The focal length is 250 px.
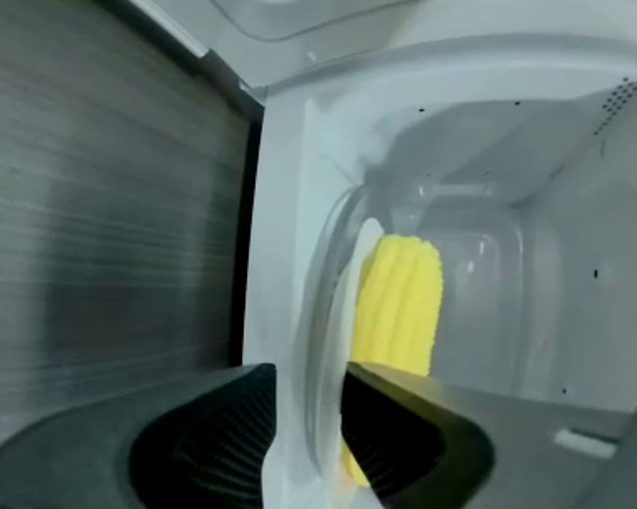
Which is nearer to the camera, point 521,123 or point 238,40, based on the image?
point 238,40

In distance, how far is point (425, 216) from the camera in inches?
13.01

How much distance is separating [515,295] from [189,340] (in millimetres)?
359

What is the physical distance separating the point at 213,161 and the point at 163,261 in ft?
0.185

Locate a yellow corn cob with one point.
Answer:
(397,309)

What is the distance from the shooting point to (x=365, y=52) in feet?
0.302

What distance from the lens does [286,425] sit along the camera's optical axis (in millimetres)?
107

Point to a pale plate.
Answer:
(345, 317)

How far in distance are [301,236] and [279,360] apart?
5.9 centimetres

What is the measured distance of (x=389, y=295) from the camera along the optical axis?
138 millimetres

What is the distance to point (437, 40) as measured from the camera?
8.0 centimetres

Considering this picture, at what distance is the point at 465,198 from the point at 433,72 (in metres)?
0.235

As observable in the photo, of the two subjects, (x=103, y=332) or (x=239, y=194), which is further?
(x=239, y=194)

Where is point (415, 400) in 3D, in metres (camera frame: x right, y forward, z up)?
(0.028, 0.065, -0.043)

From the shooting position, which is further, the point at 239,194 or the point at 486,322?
the point at 486,322

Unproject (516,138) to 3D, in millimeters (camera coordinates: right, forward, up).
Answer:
(149, 149, 86)

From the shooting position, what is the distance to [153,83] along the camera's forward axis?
8.2cm

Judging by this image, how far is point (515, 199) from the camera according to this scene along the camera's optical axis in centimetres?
25.7

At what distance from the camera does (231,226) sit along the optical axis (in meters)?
0.131
